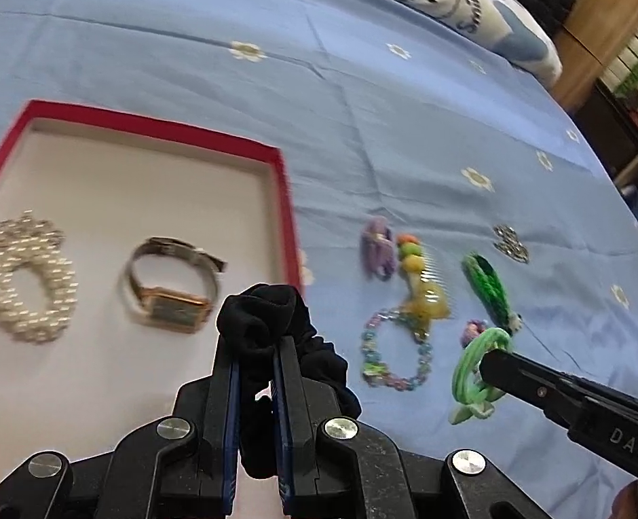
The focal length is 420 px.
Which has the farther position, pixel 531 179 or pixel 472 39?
pixel 472 39

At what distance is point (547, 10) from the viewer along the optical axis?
1794 mm

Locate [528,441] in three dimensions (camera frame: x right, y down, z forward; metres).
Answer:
(0.184, 0.154, 0.303)

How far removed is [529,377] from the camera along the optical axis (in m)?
0.188

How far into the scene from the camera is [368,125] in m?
0.469

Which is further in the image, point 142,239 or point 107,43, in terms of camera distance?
point 107,43

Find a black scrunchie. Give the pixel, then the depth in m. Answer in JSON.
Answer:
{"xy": [273, 318], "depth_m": 0.123}

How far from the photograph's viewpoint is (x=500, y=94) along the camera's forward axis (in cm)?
83.1

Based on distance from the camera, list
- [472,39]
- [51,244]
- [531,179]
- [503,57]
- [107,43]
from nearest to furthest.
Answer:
[51,244], [107,43], [531,179], [472,39], [503,57]

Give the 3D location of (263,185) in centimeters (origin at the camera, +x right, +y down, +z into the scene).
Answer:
(-4.5, -6.0, 33.8)

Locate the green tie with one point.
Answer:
[472, 371]

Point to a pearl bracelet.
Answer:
(29, 287)

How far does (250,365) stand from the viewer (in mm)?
113

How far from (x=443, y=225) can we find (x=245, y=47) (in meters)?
0.312

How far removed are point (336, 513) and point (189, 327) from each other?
188 millimetres

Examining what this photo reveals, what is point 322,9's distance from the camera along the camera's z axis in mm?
652

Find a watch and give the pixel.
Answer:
[168,284]

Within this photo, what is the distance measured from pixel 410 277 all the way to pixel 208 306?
0.604 ft

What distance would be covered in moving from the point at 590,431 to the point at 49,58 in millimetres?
496

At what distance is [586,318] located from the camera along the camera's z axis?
0.462 meters

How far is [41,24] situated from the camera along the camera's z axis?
13.17 inches
